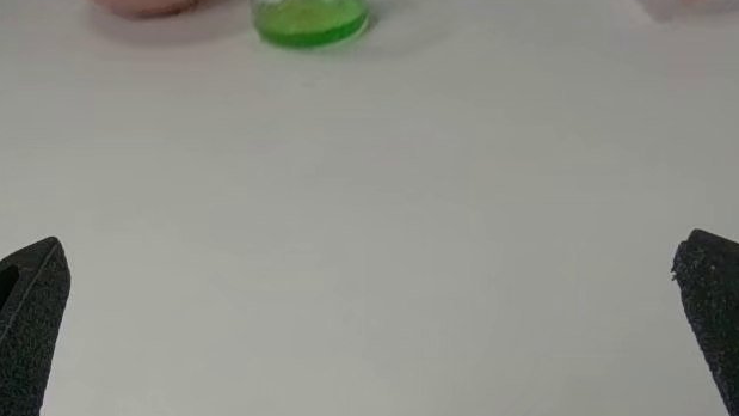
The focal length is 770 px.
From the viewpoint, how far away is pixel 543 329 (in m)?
0.30

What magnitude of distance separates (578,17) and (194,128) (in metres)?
0.24

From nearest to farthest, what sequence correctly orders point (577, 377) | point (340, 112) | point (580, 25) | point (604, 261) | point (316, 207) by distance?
point (577, 377) → point (604, 261) → point (316, 207) → point (340, 112) → point (580, 25)

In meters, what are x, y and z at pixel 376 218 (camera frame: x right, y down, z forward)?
(0.003, 0.005, 0.355)

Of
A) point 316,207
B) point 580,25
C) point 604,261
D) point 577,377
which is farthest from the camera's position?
point 580,25

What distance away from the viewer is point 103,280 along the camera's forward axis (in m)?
0.33

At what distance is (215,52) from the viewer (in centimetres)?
49.0

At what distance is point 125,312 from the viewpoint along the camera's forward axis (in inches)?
12.40

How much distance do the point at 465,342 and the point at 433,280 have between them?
0.04m

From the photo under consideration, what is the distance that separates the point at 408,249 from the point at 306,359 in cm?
7.3

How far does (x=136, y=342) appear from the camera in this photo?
302 millimetres

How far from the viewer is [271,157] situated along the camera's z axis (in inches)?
15.68

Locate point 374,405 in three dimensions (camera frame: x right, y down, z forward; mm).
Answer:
(2, 71, 272)

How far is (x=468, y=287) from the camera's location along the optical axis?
0.32 metres

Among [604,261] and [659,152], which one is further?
[659,152]

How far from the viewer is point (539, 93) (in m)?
0.43

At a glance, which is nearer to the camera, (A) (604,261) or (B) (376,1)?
(A) (604,261)

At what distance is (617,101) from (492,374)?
199 mm

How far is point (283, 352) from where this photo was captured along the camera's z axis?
0.29 meters

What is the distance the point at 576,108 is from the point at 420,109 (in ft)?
0.26

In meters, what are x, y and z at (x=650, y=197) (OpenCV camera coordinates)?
(0.125, -0.004, 0.355)

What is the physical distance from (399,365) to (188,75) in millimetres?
260
